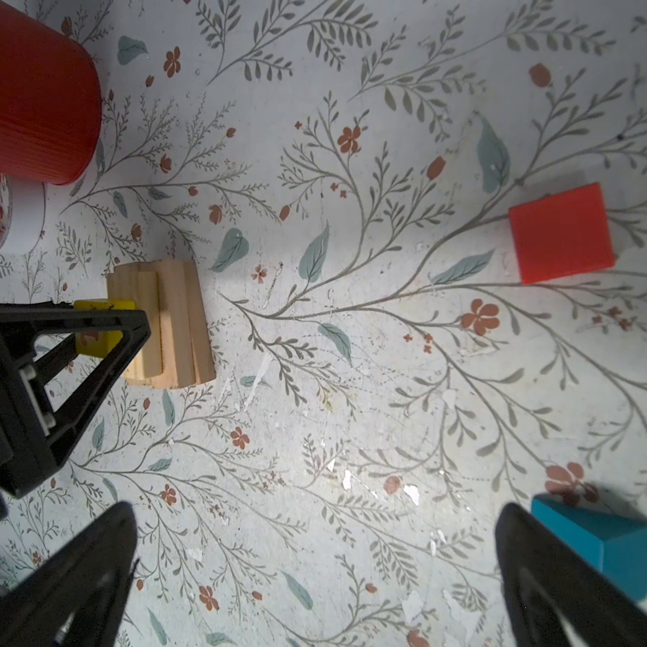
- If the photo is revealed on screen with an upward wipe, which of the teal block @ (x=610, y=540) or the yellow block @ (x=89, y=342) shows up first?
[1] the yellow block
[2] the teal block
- 2
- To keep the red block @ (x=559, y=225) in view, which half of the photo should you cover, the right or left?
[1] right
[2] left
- 2
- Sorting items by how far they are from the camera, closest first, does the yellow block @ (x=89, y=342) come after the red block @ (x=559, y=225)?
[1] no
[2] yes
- 2
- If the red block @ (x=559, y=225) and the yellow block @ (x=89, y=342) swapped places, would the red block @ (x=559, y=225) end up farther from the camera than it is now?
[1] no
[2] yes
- 2
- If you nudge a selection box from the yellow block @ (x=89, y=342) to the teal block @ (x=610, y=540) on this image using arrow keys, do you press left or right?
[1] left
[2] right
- 2
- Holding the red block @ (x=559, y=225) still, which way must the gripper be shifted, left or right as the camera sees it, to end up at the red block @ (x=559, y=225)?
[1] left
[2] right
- 2
